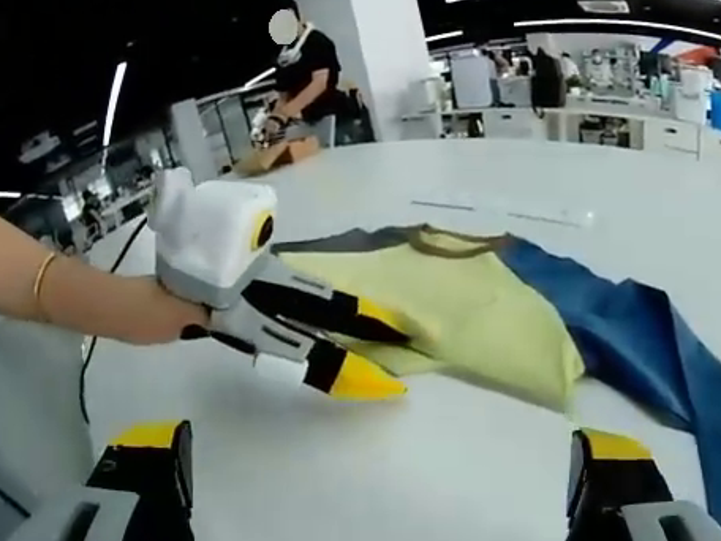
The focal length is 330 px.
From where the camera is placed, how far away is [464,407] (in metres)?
0.194

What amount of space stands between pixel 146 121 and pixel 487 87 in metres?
5.209

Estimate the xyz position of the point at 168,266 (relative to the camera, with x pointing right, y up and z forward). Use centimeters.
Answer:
(-11.5, 0.3, 17.7)

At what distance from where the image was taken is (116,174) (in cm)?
424.5

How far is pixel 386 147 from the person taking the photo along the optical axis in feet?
3.805

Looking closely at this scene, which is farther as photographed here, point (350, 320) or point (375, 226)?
point (375, 226)

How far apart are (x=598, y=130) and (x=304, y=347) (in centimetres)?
484.3

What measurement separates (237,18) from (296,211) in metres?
4.375

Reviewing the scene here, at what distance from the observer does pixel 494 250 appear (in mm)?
346

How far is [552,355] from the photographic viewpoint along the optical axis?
19.2 cm

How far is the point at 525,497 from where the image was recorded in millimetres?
129

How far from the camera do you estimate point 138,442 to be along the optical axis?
7.7 centimetres

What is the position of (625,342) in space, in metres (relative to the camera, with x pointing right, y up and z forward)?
(0.184, -0.050, 0.176)

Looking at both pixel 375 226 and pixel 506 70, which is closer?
pixel 375 226

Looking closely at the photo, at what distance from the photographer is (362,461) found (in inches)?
6.96

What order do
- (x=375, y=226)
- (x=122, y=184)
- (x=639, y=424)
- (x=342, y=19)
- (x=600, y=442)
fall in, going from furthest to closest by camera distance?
(x=122, y=184)
(x=342, y=19)
(x=375, y=226)
(x=639, y=424)
(x=600, y=442)

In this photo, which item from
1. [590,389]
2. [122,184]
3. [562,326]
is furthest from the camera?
[122,184]

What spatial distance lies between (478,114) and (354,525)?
8.138 ft

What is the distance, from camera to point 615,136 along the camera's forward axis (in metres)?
3.158

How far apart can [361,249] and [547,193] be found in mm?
325

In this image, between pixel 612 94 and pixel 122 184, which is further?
pixel 122 184

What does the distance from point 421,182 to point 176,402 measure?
0.580 meters

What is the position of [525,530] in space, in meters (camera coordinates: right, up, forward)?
(0.080, -0.129, 0.113)
